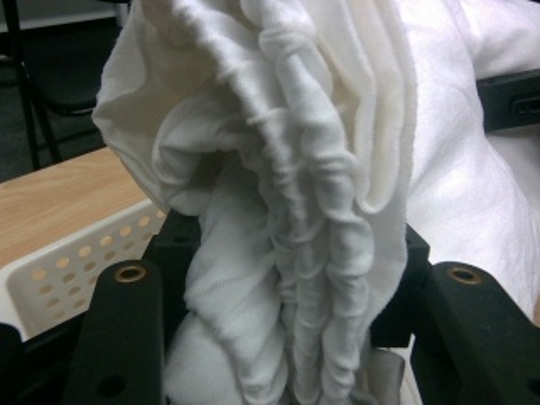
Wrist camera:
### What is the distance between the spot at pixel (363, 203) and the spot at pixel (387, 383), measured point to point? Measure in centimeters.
4.1 cm

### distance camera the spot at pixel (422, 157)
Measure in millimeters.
123 mm

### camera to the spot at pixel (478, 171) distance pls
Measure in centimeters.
13.9 cm

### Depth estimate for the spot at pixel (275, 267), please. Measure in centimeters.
7.5 cm

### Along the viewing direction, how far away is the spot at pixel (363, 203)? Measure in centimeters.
6.2 cm

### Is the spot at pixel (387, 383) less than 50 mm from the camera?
No

